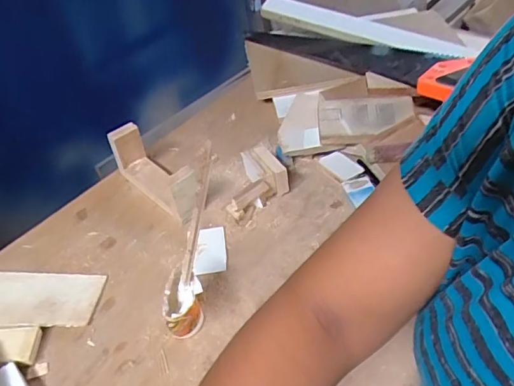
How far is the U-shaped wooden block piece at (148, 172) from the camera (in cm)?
65.5
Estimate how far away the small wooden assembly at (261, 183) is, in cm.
64.3
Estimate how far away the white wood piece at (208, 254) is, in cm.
59.0
